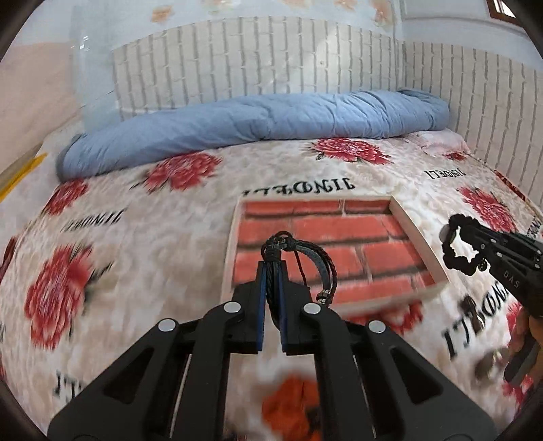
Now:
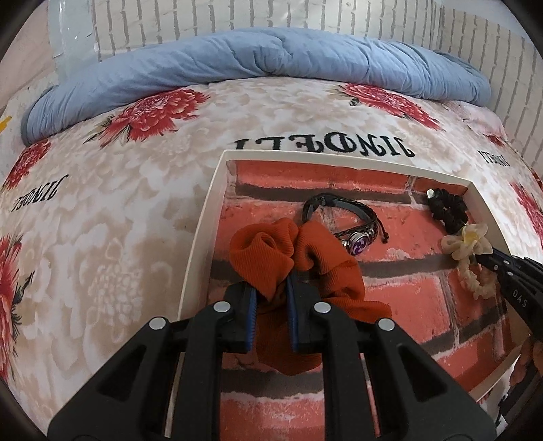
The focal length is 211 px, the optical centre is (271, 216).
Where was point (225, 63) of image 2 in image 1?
[229, 133]
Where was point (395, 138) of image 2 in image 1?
[343, 178]
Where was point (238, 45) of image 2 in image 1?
[237, 119]
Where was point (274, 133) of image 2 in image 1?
[264, 185]
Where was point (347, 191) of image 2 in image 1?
[302, 212]
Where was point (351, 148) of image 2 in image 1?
[309, 190]
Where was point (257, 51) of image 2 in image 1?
[251, 123]
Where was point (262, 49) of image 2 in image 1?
[255, 121]
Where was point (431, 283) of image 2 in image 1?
[349, 250]
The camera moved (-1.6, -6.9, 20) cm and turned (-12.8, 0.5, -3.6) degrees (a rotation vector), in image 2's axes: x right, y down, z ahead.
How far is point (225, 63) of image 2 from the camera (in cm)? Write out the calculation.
Match in image 1: (229, 133)
Lens distortion: too large to triangulate
Estimated depth ≈ 42.4 cm
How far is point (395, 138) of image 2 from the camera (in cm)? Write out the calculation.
Match in image 1: (343, 178)
Lens distortion: too large to triangulate
Estimated depth ≈ 29.3 cm
